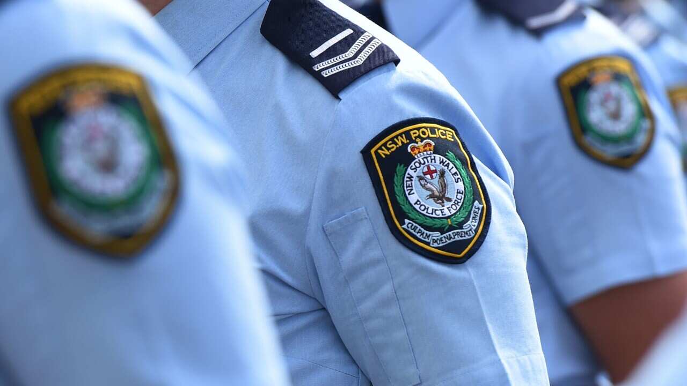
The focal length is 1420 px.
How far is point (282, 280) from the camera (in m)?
1.040
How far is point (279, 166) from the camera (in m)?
1.042
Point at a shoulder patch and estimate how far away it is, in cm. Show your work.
Pixel: (97, 156)
Endpoints: (57, 71), (139, 250)
Apparent size = √((139 - 57)² + (250 - 71)²) = 197 px
Physical size ≈ 10.0 cm
Distance from the camera = focal length × physical size / apparent size = 1420 × 10.0 / 197 = 72.1 cm
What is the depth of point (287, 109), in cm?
105.7
